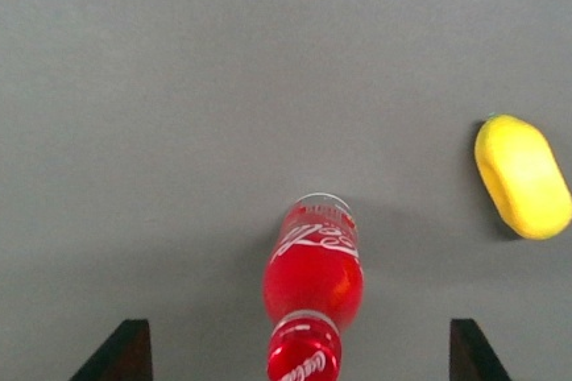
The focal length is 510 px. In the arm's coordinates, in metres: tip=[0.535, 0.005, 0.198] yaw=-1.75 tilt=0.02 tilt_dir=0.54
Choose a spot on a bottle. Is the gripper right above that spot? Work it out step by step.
Bottle: at (311, 286)
Where the gripper would land: (309, 240)
Error right in the picture: about 0.002 m
Error up in the picture: about -0.012 m
Picture right, in the arm's axes = (cos(yaw), sin(yaw)) = (cos(-1.75), sin(-1.75)) = (-0.178, -0.984)
Picture up, in the arm's axes = (-sin(yaw), cos(yaw)) = (0.984, -0.178)
Move = error right * picture right + error up * picture up = 0.002 * (-0.178, -0.984) + (-0.012) * (0.984, -0.178) = (-0.012, 0.000) m
Goal = tip + move = (0.535, 0.005) + (-0.012, 0.000) = (0.523, 0.005) m
Distance to move = sqrt((-0.012)^2 + 0.000^2) = 0.012 m
Lined up (within 0.02 m)? 0.012 < 0.02, so yes
